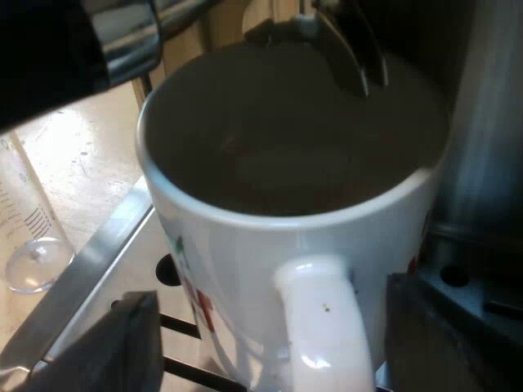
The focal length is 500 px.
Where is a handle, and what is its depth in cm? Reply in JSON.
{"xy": [319, 318], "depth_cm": 10.2}
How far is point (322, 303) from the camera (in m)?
0.104
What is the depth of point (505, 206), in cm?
19.5
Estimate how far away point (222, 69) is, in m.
0.150
